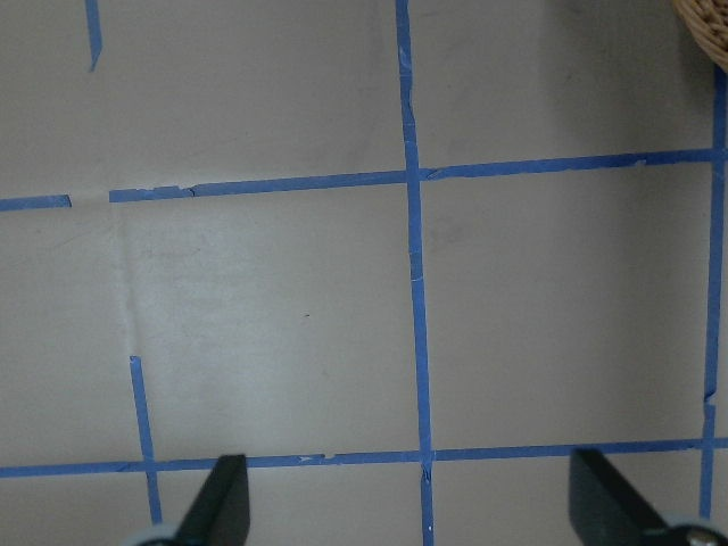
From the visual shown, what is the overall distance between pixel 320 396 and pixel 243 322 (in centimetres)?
9.1

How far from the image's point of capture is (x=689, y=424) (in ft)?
1.454

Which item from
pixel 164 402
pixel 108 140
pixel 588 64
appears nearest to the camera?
pixel 588 64

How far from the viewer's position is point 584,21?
39.6 cm

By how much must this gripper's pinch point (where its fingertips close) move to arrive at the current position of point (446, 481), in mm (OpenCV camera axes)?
(58, 124, 301)

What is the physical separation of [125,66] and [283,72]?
12.6cm

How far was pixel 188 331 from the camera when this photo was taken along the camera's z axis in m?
0.450

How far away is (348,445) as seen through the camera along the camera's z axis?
1.508 ft

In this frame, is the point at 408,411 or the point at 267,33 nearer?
the point at 267,33

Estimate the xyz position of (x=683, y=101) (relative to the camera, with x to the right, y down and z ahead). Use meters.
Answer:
(0.242, -0.131, 0.402)

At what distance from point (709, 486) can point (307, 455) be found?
347 millimetres

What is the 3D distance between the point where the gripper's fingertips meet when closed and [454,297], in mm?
283

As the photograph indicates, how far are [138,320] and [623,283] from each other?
0.404 m

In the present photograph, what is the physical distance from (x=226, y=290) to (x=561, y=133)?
29.6 centimetres

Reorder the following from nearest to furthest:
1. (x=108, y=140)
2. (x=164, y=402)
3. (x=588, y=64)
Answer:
(x=588, y=64)
(x=108, y=140)
(x=164, y=402)

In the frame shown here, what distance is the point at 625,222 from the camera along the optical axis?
0.419 m

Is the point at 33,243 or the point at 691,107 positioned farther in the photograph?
the point at 33,243

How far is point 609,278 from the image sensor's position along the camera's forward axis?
42.6cm

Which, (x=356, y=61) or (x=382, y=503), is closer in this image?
(x=356, y=61)

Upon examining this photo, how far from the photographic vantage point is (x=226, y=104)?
16.47 inches

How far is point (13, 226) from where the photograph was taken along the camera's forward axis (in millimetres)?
442

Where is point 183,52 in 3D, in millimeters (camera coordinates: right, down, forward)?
(-143, -172, 414)

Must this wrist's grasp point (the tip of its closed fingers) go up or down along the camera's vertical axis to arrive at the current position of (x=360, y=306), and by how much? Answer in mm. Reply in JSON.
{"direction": "up", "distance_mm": 30}

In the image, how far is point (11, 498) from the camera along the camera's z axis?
1.589 ft

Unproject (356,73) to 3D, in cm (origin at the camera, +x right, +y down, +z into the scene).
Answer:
(-0.8, -15.5, 41.0)

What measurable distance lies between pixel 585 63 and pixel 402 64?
139 millimetres

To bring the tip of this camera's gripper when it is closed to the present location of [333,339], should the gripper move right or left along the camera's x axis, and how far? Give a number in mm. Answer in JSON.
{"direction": "left", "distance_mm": 39}
